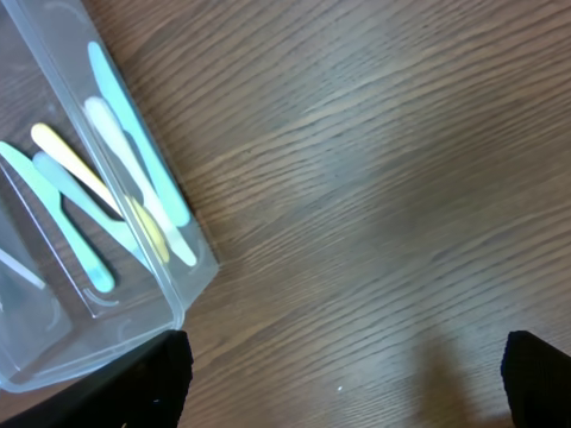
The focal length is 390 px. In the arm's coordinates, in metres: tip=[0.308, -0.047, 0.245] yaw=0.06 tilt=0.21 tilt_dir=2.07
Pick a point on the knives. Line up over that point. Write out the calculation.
Knives: pixel (142, 131)
Spot straight below the gripper: (367, 182)
Gap right in the image ≈ -0.204 m
Gap up in the image ≈ 0.044 m
Image right, in the arm's axes = (cos(yaw), sin(yaw)) = (cos(0.06), sin(0.06)) = (0.998, 0.060)
Image up, in the arm's axes = (-sin(yaw), cos(yaw)) = (-0.060, 0.998)
Move = gap right × image right + gap up × image up = -0.204 × (0.998, 0.060) + 0.044 × (-0.060, 0.998) = (-0.206, 0.032) m
Goal = tip + move = (0.308, -0.047) + (-0.206, 0.032) = (0.102, -0.015) m
Distance to move = √((-0.206)² + 0.032²) = 0.208 m
Already lined up (within 0.02 m)? 0.208 ≥ 0.02, so no
